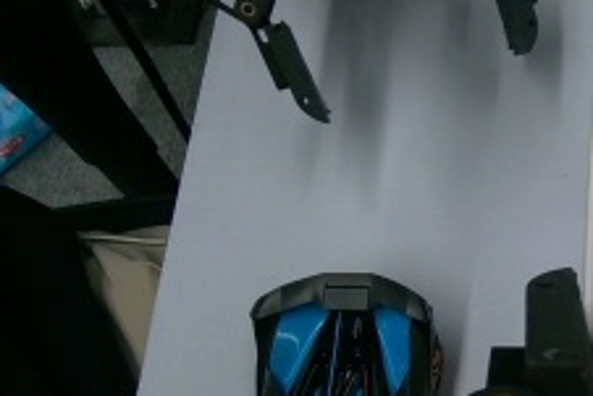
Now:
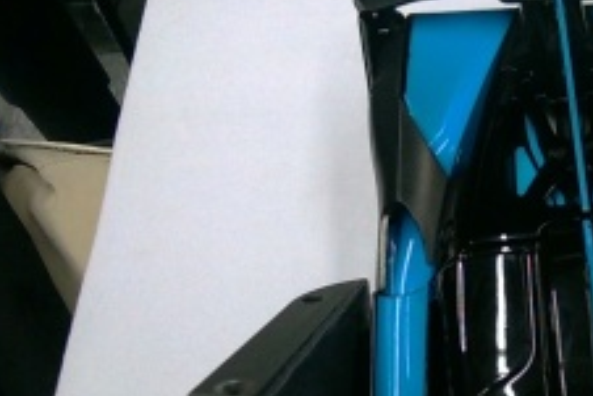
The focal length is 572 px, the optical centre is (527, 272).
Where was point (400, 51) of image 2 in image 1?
[272, 330]
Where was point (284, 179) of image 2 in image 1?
[232, 355]
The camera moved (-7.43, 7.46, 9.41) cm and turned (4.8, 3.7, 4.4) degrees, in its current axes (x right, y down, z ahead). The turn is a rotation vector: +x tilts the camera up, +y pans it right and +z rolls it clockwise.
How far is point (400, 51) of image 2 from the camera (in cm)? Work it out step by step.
In image 1: (272, 330)
Lens distortion: small
With the camera's turn undone = (272, 330) rotated by (-4.8, -3.7, -4.4) degrees = (230, 403)
Parallax in y = 403 - 51 = 352 px
Pixels from centre = 403 - 272 = 131 px
Depth = (focal length · move down - pixels from centre · move ahead) / parallax = (572 · 7.46 - 131 · 9.41) / 352 = (4267.12 - 1232.71) / 352 = 3034.41 / 352 = 8.6 cm
